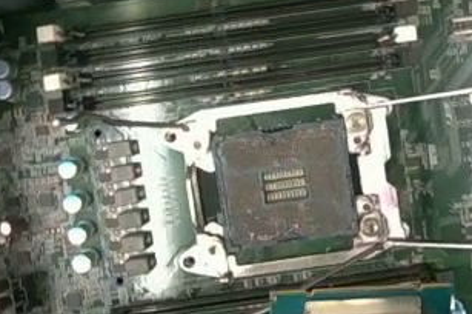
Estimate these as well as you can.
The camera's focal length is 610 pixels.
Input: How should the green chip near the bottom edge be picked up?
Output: Hold it gently by its edges.
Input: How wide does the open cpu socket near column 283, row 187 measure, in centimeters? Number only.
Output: 8.7
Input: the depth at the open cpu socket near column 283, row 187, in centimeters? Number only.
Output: 27.0
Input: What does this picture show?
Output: It shows a close view of a green computer circuit board with a square socket in a metal frame, long memory slots above it, and part of a chip at the bottom.
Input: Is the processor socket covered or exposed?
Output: The socket is exposed, with no processor seated in it.
